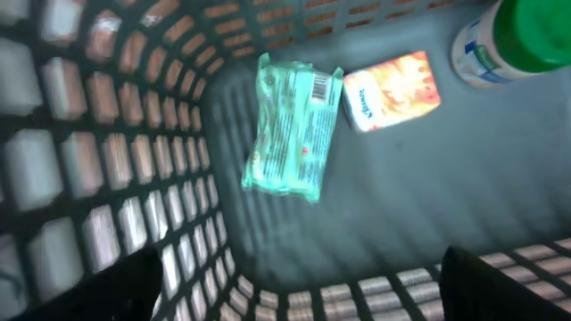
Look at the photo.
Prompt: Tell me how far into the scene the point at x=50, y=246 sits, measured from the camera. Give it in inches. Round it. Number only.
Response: 5

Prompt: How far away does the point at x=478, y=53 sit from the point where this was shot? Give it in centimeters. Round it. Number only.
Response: 24

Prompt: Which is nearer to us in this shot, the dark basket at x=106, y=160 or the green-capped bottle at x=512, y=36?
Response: dark basket

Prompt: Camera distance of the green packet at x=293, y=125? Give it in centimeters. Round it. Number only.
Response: 26

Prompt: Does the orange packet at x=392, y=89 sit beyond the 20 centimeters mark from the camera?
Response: yes

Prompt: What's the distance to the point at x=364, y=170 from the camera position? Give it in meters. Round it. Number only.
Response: 0.29

